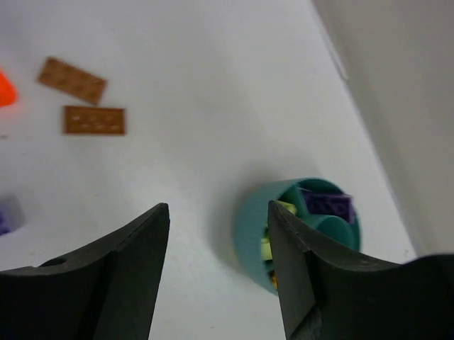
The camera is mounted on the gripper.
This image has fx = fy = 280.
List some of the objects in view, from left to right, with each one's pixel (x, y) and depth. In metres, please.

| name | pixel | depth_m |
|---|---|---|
| purple block | [6, 227] | 0.263 |
| orange object | [8, 93] | 0.283 |
| brown rectangular block | [55, 74] | 0.303 |
| brown rectangular block | [76, 120] | 0.309 |
| teal cup | [250, 226] | 0.327 |
| purple block | [340, 205] | 0.338 |

